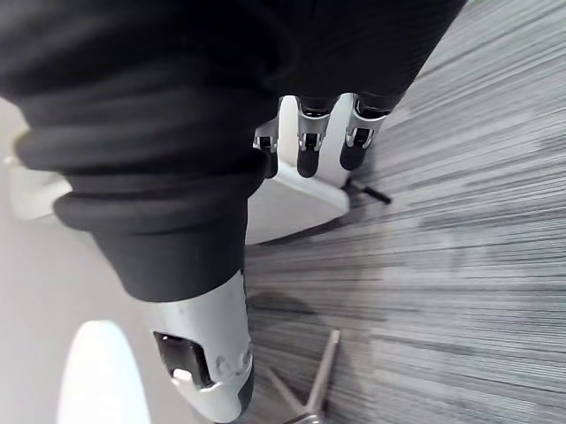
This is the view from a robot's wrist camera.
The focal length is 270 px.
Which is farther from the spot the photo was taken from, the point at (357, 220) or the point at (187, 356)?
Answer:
point at (357, 220)
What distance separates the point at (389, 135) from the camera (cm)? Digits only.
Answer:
78.7
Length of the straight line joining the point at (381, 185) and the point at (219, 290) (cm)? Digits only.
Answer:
79.4
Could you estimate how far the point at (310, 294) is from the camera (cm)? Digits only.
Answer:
92.6
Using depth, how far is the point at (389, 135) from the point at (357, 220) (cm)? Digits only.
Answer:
26.6
